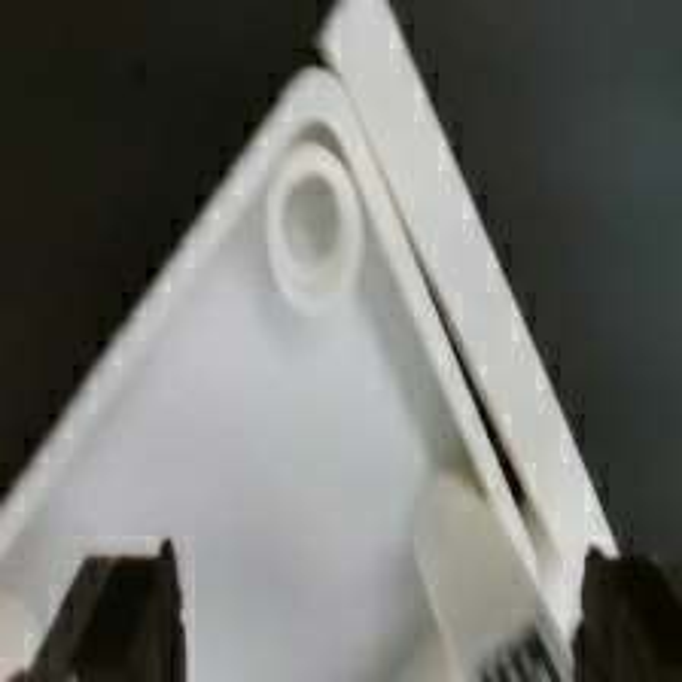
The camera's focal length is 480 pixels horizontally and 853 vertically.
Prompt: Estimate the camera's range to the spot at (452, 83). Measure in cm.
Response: Its depth is about 19.3 centimeters.

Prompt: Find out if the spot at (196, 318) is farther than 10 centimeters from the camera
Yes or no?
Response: Yes.

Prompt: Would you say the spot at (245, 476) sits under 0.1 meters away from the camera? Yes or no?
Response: No.

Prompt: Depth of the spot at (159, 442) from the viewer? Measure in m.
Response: 0.195 meters.

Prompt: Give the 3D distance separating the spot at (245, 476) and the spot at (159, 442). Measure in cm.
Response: 3.5 centimeters or so.

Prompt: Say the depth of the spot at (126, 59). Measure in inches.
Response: Around 6.8 inches.

